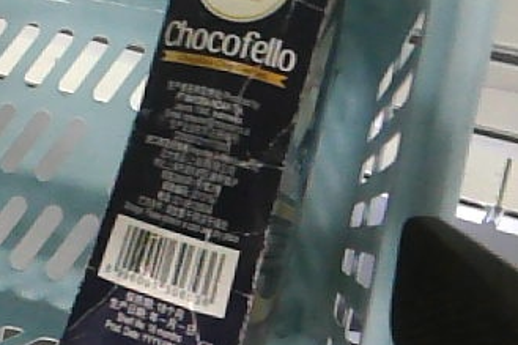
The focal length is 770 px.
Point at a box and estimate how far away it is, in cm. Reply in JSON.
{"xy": [221, 158], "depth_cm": 17.6}
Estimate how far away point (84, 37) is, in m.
0.369
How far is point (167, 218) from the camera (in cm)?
17.8
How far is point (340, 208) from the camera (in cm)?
31.1
